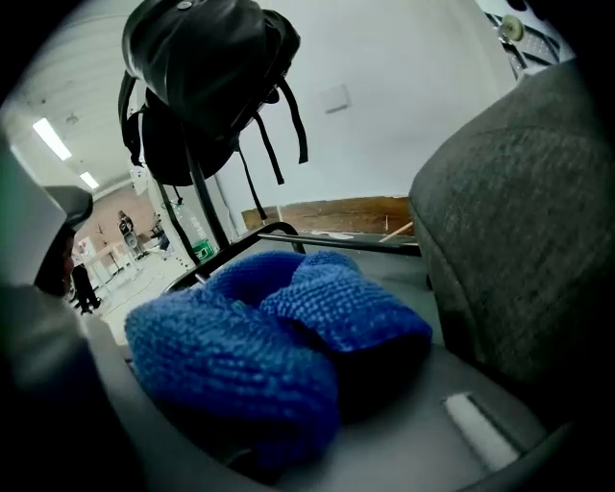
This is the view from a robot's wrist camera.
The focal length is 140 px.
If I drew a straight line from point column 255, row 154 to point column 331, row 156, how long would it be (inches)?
That's roughly 16.9 in.

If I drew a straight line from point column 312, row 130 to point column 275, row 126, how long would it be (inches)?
That's roughly 7.9 in.

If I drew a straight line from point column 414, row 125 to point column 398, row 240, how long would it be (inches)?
That's roughly 14.7 in.

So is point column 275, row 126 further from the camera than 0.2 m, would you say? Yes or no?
Yes

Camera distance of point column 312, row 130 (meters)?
Roughly 0.475 m.

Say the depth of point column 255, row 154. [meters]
I'd say 0.670 m.

